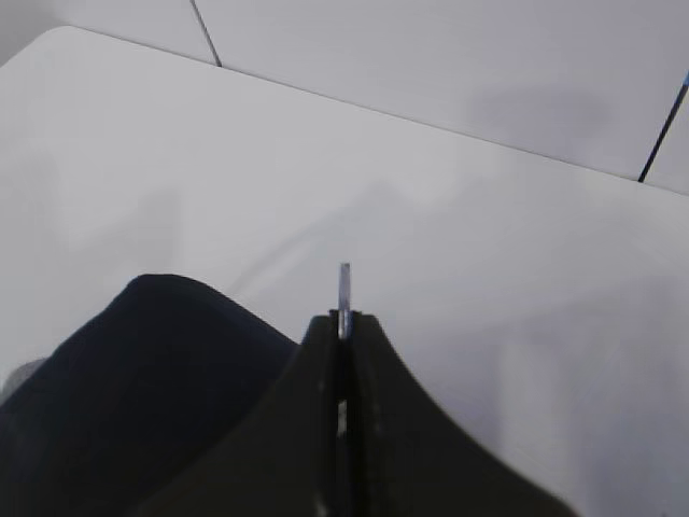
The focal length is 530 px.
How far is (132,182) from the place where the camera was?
0.47 meters

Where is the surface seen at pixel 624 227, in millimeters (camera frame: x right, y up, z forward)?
(190, 8, 364)

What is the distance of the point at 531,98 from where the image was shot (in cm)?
39.2

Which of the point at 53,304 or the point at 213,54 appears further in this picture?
the point at 213,54

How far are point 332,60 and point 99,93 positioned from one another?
0.834 feet

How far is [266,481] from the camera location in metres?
0.06

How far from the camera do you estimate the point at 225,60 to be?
53.5cm

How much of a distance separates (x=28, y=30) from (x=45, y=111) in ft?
0.55

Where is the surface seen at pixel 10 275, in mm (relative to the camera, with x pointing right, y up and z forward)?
(-269, -29, 425)

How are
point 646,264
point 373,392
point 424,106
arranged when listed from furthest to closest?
point 424,106, point 646,264, point 373,392

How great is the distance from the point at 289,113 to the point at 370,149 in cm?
9.3

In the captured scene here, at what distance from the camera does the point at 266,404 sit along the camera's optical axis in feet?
0.27

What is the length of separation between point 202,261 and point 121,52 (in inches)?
12.31

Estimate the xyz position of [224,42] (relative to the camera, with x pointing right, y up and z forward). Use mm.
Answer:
(-119, 190, 514)

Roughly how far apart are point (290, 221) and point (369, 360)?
1.062ft

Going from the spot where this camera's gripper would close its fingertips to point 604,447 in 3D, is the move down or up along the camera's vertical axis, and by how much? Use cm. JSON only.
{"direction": "down", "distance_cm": 8.9}

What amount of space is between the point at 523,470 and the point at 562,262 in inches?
5.39

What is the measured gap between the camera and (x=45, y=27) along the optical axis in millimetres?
637

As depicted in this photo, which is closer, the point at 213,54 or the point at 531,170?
the point at 531,170

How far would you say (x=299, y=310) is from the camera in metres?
0.37

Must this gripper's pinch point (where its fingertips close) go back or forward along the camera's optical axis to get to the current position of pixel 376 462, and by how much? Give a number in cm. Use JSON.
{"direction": "back", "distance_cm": 5.5}

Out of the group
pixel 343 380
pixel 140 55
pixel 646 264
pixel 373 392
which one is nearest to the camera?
pixel 373 392

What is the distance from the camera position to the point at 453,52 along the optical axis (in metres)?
0.39

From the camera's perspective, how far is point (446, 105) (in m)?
0.44

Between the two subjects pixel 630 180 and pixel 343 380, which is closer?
pixel 343 380

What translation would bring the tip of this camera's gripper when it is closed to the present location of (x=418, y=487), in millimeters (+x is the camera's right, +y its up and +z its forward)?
(9, -3, -61)

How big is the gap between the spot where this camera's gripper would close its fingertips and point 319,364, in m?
0.03
